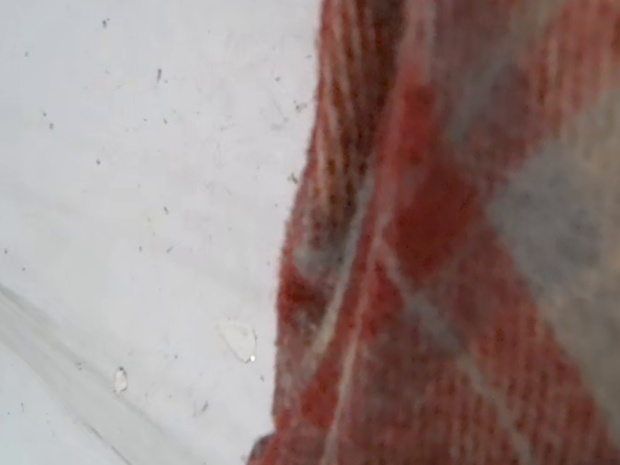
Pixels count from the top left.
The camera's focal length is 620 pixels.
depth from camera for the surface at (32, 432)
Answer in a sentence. Looking through the camera, the surface at (32, 432) is about 204 millimetres away.
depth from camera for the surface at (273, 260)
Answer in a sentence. Looking through the camera, the surface at (273, 260) is about 131 millimetres away.
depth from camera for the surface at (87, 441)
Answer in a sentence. Looking through the camera, the surface at (87, 441) is about 185 millimetres away.
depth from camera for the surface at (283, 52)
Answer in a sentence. Looking through the camera, the surface at (283, 52) is about 123 millimetres away.
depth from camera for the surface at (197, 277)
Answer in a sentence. Looking through the camera, the surface at (197, 277) is about 147 millimetres away.
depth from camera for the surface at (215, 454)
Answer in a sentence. Looking through the camera, the surface at (215, 454) is about 151 millimetres away.
